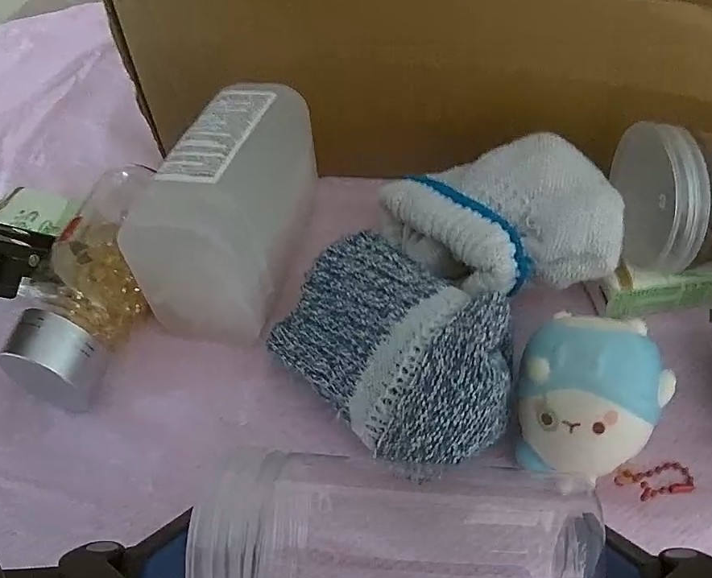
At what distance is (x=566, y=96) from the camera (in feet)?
0.69

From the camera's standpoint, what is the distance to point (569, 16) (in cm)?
18.3

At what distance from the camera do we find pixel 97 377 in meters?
0.21

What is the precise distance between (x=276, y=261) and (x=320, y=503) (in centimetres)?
12.0

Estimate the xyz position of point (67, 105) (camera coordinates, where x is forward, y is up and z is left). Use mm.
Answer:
(351, 126, 189)

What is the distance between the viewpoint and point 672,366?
0.20 meters

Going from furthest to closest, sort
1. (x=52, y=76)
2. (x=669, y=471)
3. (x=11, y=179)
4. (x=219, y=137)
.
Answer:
(x=52, y=76) > (x=11, y=179) > (x=219, y=137) > (x=669, y=471)

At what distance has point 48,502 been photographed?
18.7cm

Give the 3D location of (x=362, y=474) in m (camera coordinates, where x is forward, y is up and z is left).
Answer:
(0.120, -0.038, -0.001)

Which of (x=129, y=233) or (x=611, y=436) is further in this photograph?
(x=129, y=233)

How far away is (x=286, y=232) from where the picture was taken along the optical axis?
8.86 inches

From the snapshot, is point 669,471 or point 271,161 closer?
point 669,471

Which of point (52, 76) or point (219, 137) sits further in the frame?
point (52, 76)

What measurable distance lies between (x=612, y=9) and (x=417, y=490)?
0.17 m

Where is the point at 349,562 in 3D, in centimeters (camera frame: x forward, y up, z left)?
(10.6, -5.2, 0.2)

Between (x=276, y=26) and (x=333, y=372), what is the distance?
129mm

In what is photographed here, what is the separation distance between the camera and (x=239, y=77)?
0.758ft

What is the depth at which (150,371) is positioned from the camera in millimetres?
217

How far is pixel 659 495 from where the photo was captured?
0.17 metres

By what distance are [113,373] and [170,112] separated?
0.384ft

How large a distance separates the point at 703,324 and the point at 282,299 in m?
0.17

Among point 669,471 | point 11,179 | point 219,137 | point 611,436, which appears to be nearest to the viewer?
point 611,436

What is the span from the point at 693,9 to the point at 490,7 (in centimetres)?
7.2
